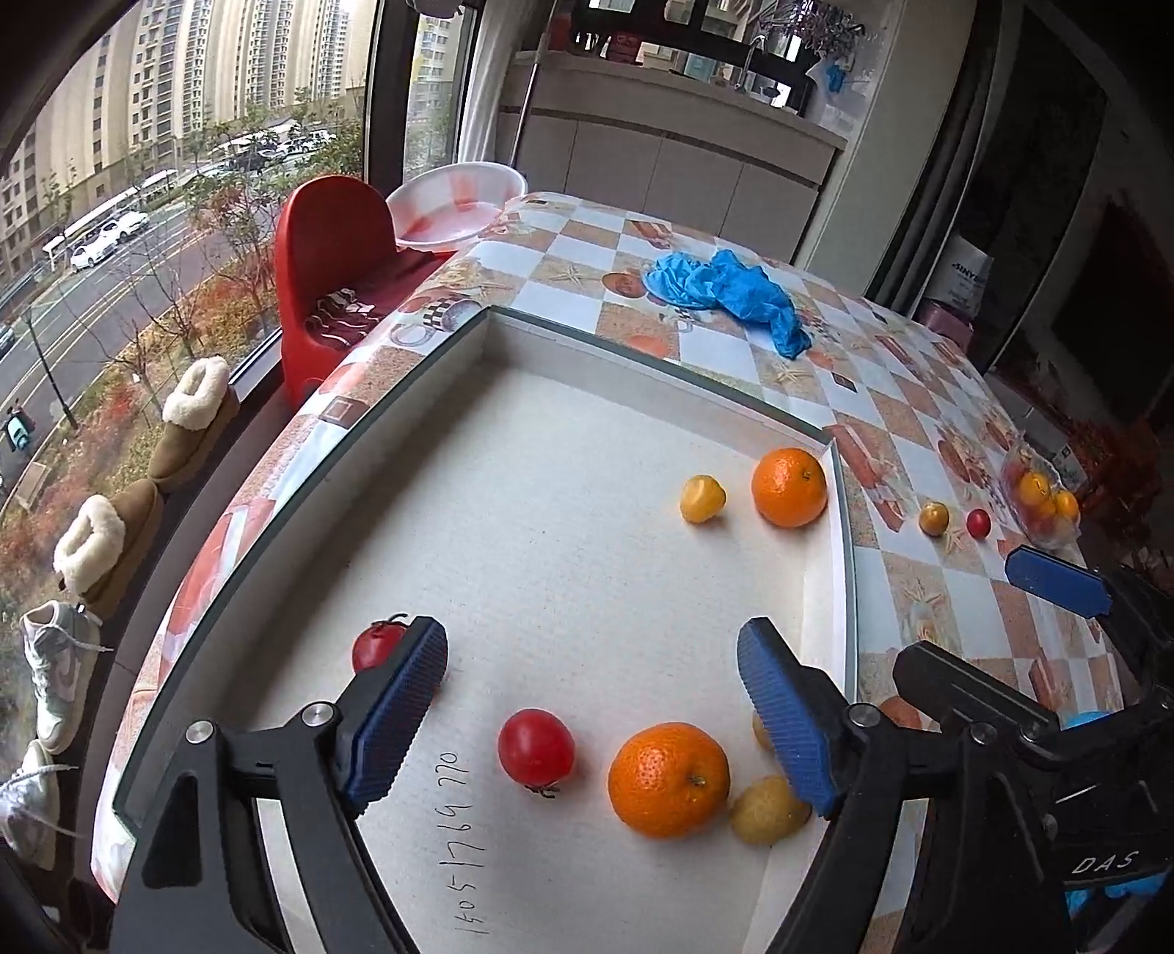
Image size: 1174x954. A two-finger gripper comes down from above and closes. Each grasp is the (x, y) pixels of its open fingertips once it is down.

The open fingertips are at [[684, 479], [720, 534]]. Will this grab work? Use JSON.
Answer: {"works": true}

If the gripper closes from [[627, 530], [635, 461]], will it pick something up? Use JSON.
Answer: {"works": false, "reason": "misses"}

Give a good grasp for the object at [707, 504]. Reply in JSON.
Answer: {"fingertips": [[642, 489], [750, 522]]}

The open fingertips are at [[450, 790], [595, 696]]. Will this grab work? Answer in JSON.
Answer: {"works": true}

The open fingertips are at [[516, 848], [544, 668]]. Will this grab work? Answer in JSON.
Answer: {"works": true}

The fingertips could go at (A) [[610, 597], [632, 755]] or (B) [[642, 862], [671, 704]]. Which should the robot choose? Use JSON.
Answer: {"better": "B", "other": "finger_hits_object"}

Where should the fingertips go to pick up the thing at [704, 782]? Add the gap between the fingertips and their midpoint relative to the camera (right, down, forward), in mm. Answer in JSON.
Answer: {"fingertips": [[639, 701], [668, 864]], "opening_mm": 59, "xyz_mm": [20, 91, 125]}

